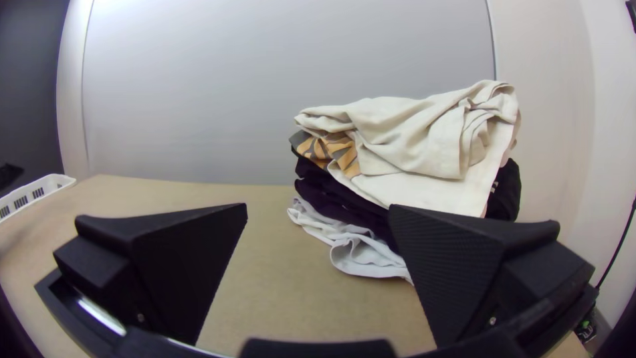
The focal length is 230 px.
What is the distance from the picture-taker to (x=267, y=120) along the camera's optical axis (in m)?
0.655

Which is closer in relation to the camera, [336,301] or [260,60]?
[336,301]

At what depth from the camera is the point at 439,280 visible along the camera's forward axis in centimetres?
6.6

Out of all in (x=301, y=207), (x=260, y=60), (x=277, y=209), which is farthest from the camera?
(x=260, y=60)

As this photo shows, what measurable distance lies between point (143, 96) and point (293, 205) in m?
0.756

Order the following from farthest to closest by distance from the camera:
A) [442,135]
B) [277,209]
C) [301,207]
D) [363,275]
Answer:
[277,209] → [301,207] → [363,275] → [442,135]

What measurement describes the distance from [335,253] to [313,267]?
0.036m

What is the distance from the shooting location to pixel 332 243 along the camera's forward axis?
1.088ft

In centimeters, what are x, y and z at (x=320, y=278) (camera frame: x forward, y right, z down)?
(27.1, 0.3, 12.6)

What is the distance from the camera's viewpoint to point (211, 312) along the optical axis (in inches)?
8.07

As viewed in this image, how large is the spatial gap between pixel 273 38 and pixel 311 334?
0.694 metres

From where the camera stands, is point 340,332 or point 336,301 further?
point 336,301

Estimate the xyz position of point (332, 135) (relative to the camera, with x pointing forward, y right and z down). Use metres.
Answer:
(0.314, 0.019, -0.060)

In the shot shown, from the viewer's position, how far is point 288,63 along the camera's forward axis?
1.962 feet

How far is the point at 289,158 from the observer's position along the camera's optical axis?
0.686m

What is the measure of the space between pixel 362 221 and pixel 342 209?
43 mm

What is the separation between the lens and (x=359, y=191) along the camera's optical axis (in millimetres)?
282

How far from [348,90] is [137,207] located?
641 mm

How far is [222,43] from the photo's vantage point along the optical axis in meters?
0.583

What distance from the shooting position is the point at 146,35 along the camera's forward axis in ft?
1.875

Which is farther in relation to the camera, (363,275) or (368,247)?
(368,247)

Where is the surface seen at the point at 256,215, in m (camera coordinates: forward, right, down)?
(0.435, -0.119, 0.072)

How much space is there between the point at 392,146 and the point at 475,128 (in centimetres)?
10.3
